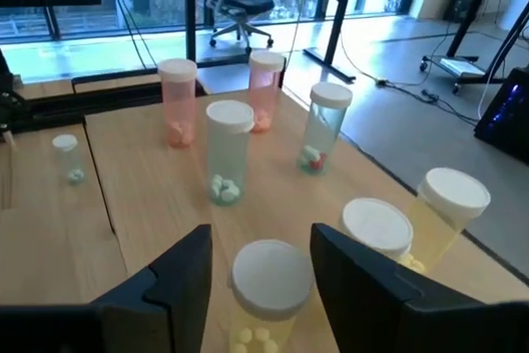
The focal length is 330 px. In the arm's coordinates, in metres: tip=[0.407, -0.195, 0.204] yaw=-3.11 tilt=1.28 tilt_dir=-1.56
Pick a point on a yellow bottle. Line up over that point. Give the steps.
Yellow bottle: pixel (271, 291)
Where the gripper would land: (265, 241)
Offset right in the picture ≈ 0.000 m
Offset up in the picture ≈ -0.019 m
Picture right, in the arm's axes = (cos(yaw), sin(yaw)) = (cos(-3.11), sin(-3.11)) = (-1.000, -0.032)
Picture up, in the arm's axes = (-sin(yaw), cos(yaw)) = (0.032, -1.000)
Move = offset right * picture right + offset up * picture up = 0.000 * (-1.000, -0.032) + (-0.019) * (0.032, -1.000) = (-0.001, 0.019) m
New position = tip + move = (0.407, -0.195) + (-0.001, 0.019) = (0.406, -0.176) m
Distance to move = sqrt((-0.001)^2 + 0.019^2) = 0.019 m
Lined up to begin with (within 0.02 m)? 0.019 < 0.02, so yes
